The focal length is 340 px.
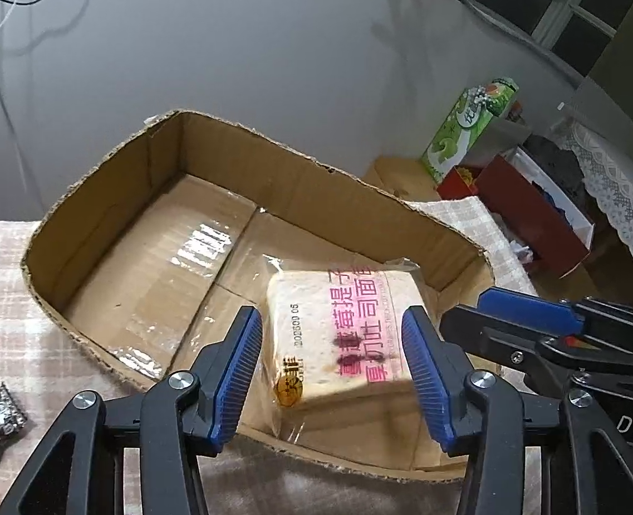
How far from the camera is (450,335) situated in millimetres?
134

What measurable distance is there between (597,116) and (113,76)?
1.393 meters

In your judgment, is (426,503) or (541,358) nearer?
(541,358)

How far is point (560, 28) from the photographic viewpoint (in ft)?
4.080

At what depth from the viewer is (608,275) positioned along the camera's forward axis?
1.004 metres

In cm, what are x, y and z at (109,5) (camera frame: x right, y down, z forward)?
(-32.2, -36.6, 34.1)

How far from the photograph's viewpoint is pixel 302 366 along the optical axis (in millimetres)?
165

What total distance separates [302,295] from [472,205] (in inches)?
11.17

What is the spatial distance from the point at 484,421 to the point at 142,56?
23.93 inches

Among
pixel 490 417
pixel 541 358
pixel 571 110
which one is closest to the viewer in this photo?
pixel 490 417

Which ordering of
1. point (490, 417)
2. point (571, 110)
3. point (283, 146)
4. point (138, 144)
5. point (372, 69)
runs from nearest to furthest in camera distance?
point (490, 417), point (138, 144), point (283, 146), point (372, 69), point (571, 110)

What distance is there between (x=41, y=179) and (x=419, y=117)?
87.4 cm

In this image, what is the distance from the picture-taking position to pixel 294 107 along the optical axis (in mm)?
624

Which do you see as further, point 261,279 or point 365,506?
point 261,279

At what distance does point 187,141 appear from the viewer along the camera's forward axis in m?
0.237

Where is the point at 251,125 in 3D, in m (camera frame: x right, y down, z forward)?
(-0.130, -0.256, 0.626)

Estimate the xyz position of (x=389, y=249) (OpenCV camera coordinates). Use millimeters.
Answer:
(56, -5, 260)

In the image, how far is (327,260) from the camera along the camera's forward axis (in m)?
0.259

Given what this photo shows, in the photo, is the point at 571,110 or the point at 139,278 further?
the point at 571,110

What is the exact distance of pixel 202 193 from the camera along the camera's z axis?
25.3 cm

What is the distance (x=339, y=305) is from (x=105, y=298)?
0.144m

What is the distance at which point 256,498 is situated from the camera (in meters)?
0.154

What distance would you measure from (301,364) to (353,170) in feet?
2.387
